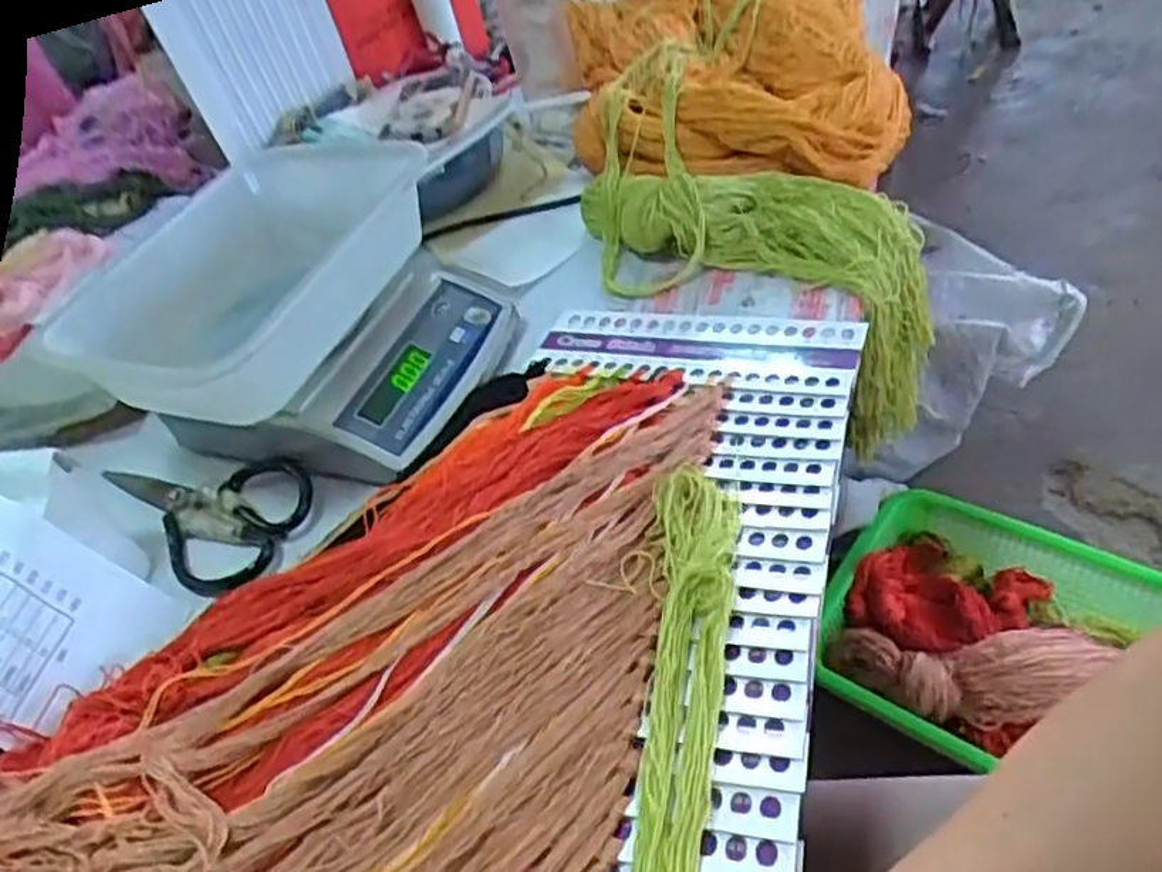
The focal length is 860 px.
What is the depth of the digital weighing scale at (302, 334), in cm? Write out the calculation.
Opposite edges: (116, 397), (425, 148)
Physical size ≈ 31.5 cm
Size in the image = sqrt((425 - 116)^2 + (397 - 148)^2) = 397 px
Distance from the camera = focal length * physical size / size in the image = 860 * 31.5 / 397 = 68.2 cm
